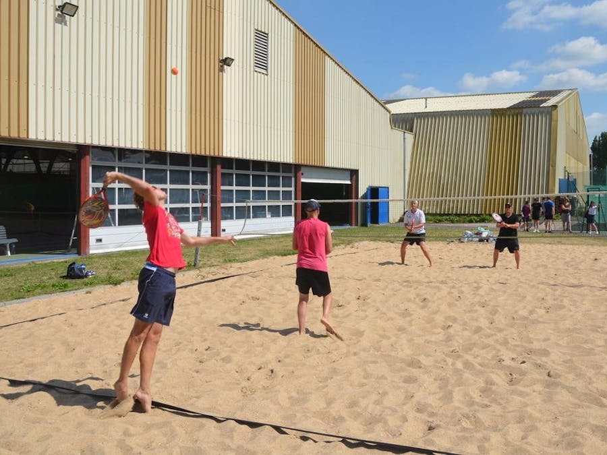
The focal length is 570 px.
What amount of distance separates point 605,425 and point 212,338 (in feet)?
13.3

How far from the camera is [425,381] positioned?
490cm

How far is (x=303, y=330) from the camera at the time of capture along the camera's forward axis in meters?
6.51

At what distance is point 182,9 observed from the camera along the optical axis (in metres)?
16.5

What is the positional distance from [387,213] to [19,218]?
1603 centimetres

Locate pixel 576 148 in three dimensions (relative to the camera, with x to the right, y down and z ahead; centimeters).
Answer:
(2019, -585, 4107)

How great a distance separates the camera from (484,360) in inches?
214

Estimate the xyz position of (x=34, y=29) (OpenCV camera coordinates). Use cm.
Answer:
(-586, -432, 1284)

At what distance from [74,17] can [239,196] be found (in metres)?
8.08

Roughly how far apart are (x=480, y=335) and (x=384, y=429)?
2.75 metres

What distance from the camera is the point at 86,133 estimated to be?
1400cm

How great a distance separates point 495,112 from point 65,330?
27.4 metres

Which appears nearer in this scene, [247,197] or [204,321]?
[204,321]

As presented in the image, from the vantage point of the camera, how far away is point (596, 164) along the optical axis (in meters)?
74.6

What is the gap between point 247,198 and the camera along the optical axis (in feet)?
67.1

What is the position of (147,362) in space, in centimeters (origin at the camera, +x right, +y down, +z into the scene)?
(-117, 102, 439)

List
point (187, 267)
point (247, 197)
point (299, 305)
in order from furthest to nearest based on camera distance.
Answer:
point (247, 197) > point (187, 267) > point (299, 305)

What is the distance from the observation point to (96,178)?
1483 centimetres

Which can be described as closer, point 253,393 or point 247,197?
point 253,393

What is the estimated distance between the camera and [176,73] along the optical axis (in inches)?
639

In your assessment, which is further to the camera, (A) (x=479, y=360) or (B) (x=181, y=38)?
(B) (x=181, y=38)

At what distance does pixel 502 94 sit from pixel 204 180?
87.0ft

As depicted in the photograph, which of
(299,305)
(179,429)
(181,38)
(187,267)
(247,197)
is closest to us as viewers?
(179,429)
